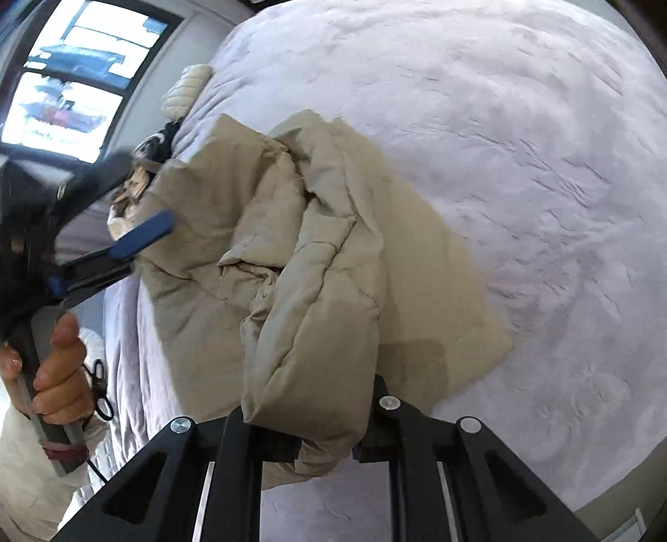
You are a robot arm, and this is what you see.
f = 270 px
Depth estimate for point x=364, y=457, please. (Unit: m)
0.069 m
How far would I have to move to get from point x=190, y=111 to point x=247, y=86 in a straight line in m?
0.520 m
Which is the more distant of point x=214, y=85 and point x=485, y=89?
point x=214, y=85
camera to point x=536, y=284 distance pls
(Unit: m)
0.129 m
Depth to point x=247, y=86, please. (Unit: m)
0.524 m
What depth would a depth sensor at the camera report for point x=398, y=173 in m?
0.214 m
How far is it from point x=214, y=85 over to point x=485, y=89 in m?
0.950 m
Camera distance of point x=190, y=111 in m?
0.839 m
